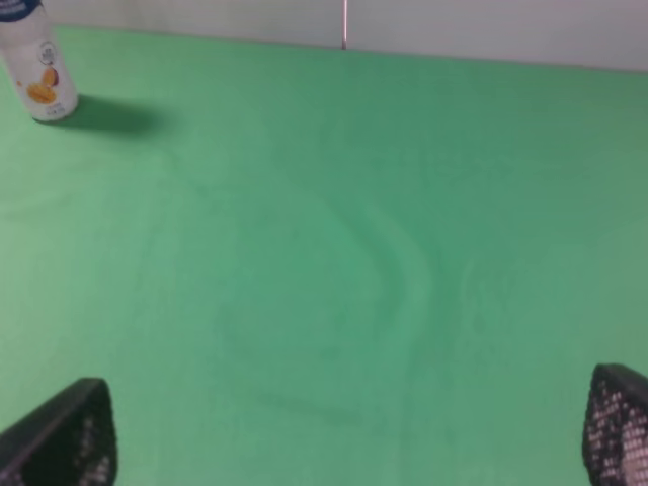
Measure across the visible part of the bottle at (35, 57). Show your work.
True size ≈ 4.6 cm
Opposite edges: (7, 68), (57, 49)
Apparent size = √((57 − 7)² + (68 − 49)²) = 53 px
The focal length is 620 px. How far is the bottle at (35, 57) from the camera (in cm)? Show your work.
Distance from the camera = focal length × true size / apparent size = 620 × 4.6 / 53 = 53.8 cm
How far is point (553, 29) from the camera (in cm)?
63.1
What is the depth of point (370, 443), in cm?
37.3
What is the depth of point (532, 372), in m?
0.406
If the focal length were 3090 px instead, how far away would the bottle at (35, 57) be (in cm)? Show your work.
Distance from the camera = focal length × true size / apparent size = 3090 × 4.6 / 53 = 268.2 cm
